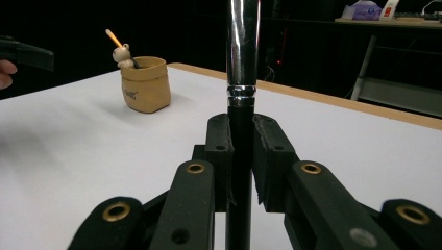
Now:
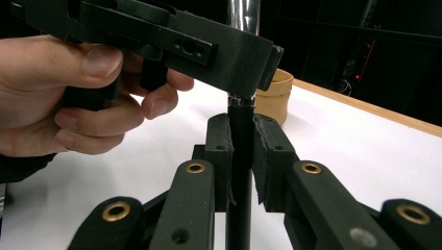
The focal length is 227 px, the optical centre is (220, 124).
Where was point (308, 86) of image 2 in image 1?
[208, 72]
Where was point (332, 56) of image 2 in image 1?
hidden
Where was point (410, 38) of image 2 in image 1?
[299, 23]
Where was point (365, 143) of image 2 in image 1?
hidden
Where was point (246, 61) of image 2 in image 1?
moved
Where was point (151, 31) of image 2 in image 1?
out of view
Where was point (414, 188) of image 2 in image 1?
hidden
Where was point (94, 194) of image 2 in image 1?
out of view
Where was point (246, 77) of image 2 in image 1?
moved
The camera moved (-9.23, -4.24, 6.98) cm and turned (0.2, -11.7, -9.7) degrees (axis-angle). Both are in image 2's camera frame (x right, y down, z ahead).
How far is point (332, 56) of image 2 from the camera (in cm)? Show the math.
In image 1: hidden, so can't triangulate
Depth by eye ≈ 140.1 cm
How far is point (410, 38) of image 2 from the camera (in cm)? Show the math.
In image 1: (299, 23)
Lens distortion: small
With the camera's turn undone = (299, 23) rotated by (-0.2, 11.7, 9.7) degrees = (374, 34)
Disparity in x = 374 - 410 = -36 px
Pixels from centre = 374 - 220 = 154 px
Depth = (focal length · move right - pixels from centre · move ahead) / disparity = (227 · (-9.23) - 154 · 6.98) / (-36) = (-2095.21 - 1074.92) / (-36) = -3170.13 / (-36) = 88.1 cm
